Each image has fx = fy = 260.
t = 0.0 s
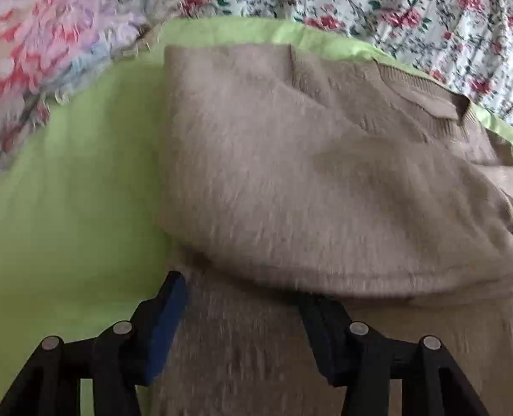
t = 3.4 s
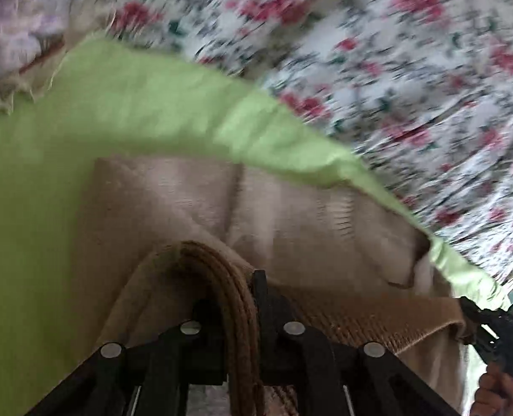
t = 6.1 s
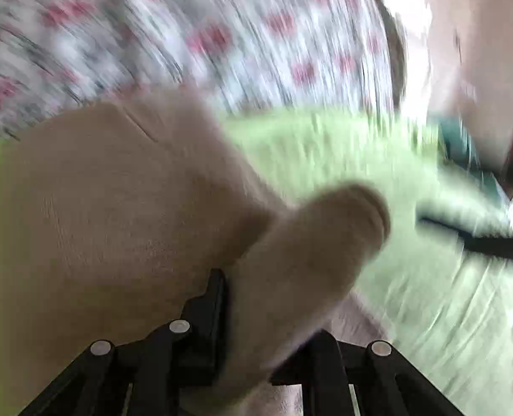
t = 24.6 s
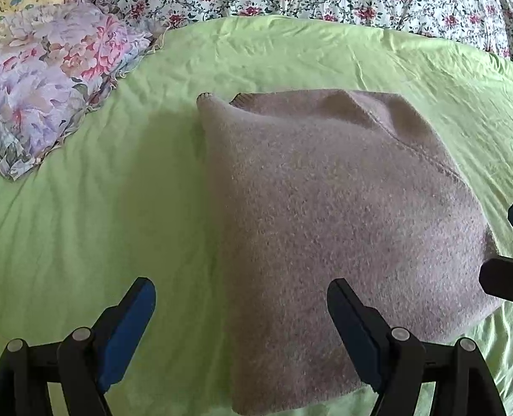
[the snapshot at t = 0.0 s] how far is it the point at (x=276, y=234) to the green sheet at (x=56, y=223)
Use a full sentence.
distance from the point at (x=276, y=234) to the green sheet at (x=56, y=223) is roughly 11.7cm
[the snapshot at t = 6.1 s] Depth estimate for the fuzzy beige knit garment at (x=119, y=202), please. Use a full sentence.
Measured from the camera, the fuzzy beige knit garment at (x=119, y=202) is 14.9cm away.
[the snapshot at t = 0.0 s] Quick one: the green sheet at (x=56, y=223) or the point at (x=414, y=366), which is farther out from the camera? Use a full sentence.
Ranking the point at (x=414, y=366) and the green sheet at (x=56, y=223) by depth, the farther comes out as the green sheet at (x=56, y=223).
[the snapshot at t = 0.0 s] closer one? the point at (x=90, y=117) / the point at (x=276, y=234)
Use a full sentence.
Of the point at (x=276, y=234) and the point at (x=90, y=117), the one nearer the lens is the point at (x=276, y=234).
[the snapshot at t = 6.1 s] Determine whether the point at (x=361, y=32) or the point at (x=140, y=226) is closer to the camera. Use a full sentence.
In the comparison between the point at (x=361, y=32) and the point at (x=140, y=226), the closer to the camera is the point at (x=140, y=226).
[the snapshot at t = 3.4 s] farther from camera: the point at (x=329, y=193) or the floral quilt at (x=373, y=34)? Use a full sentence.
Between the point at (x=329, y=193) and the floral quilt at (x=373, y=34), the one lying at greater depth is the point at (x=329, y=193).
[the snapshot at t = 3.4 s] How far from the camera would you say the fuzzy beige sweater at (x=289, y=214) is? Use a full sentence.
The camera is separated from the fuzzy beige sweater at (x=289, y=214) by 17.2cm.
